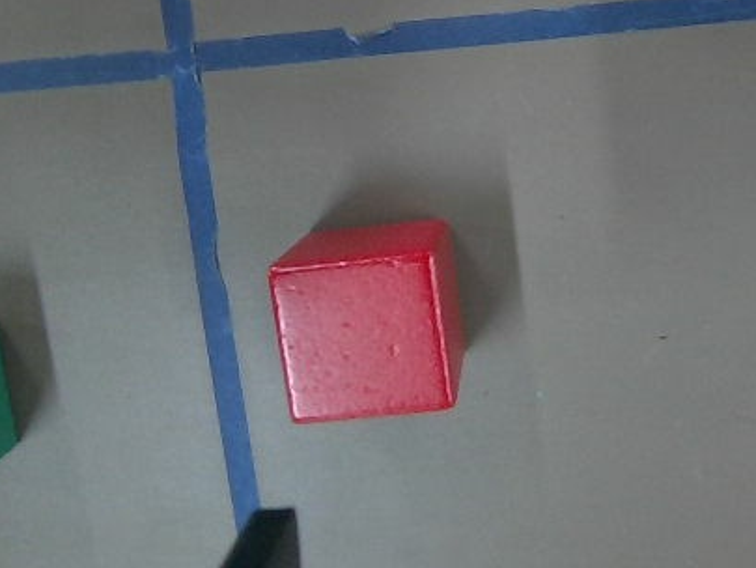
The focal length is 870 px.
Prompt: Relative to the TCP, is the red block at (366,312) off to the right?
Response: No.

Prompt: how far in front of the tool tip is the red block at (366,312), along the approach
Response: 3.6 in.

